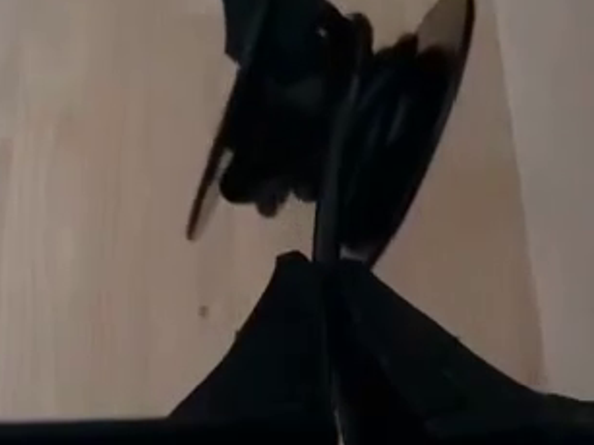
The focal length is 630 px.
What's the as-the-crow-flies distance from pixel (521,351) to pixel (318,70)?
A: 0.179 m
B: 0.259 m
A
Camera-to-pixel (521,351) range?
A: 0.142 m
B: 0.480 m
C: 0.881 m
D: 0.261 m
D
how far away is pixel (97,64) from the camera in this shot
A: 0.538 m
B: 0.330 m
B
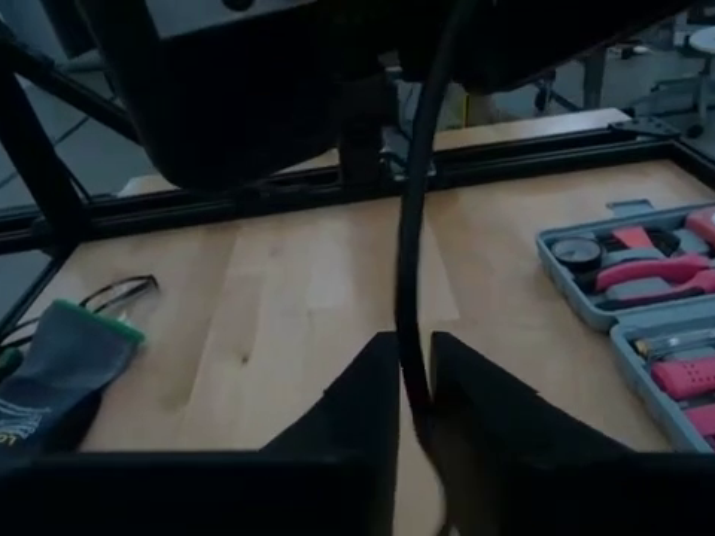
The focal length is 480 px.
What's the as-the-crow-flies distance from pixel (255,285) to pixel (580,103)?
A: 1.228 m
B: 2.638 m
B
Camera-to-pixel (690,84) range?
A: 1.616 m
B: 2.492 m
B
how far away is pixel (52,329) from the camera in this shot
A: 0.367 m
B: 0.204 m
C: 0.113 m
A
